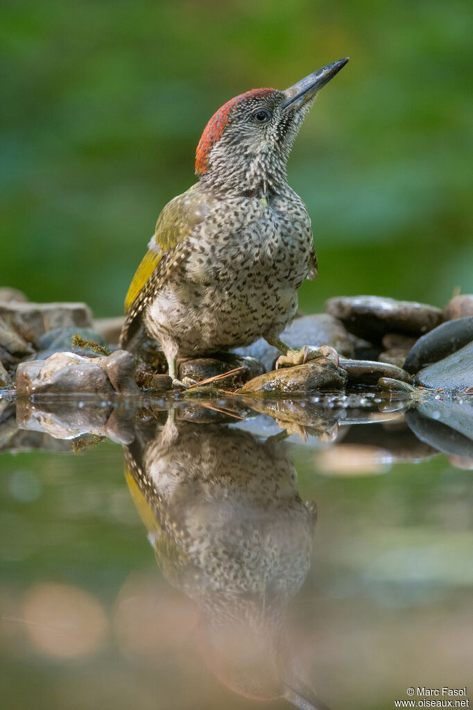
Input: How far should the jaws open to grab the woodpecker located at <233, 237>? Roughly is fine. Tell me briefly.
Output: My estimate is 11 centimetres.
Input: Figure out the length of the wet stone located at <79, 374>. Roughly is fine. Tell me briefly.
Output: About 7 centimetres.
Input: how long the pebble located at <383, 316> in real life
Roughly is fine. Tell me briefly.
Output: Best guess, 9 centimetres.
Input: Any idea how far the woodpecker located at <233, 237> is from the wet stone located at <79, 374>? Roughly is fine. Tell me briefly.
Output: Somewhere around 13 centimetres.
